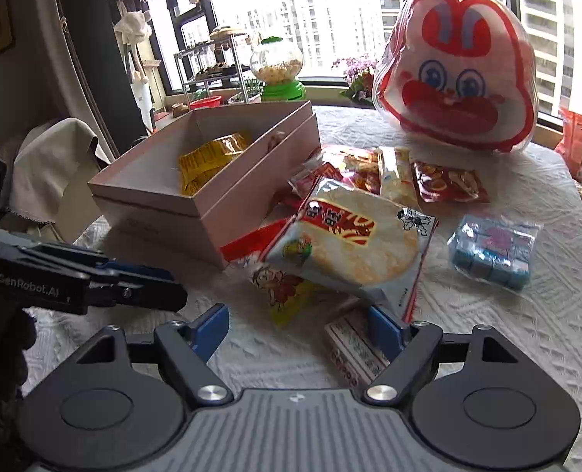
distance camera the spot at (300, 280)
Around 17.9 cm
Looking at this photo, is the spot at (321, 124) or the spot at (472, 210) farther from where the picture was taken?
The spot at (321, 124)
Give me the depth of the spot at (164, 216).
Around 21.0 cm
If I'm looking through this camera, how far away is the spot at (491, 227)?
Around 18.1 cm
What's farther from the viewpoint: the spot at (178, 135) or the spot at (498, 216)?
The spot at (178, 135)
